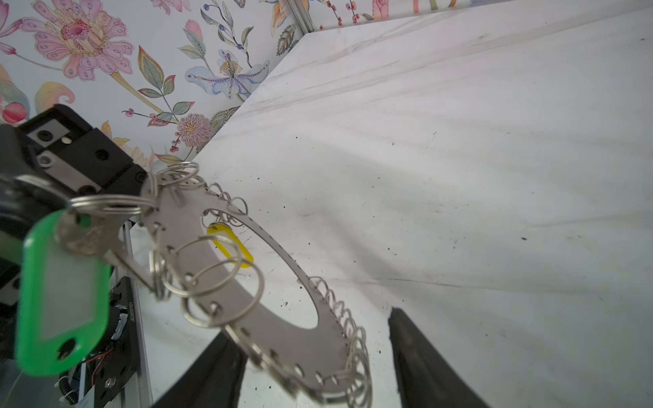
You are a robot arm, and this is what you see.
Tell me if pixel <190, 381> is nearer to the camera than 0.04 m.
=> No.
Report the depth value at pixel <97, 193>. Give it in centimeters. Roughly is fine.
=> ~14 cm.
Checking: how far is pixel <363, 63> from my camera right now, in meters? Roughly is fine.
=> ~0.45 m.
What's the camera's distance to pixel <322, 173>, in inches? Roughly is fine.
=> ~13 in.
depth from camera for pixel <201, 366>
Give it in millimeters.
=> ~65 mm.
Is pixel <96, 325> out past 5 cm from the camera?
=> Yes.
